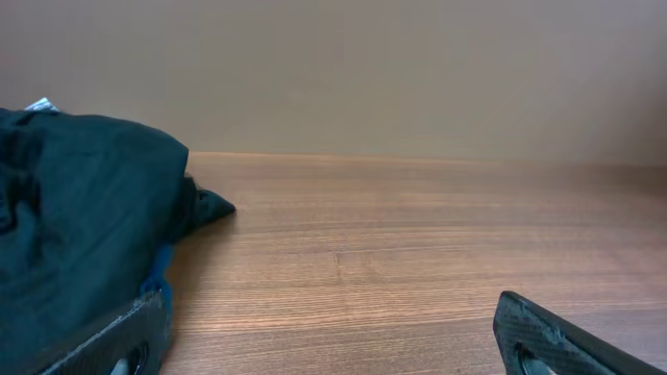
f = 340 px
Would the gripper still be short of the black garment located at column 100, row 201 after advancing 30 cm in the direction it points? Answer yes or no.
No.
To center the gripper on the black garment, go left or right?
Left.
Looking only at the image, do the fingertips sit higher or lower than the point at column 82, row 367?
Higher.
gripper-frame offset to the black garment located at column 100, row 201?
Left 19.6 cm, down 6.2 cm and forward 17.7 cm.
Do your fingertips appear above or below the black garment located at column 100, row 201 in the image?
Below.
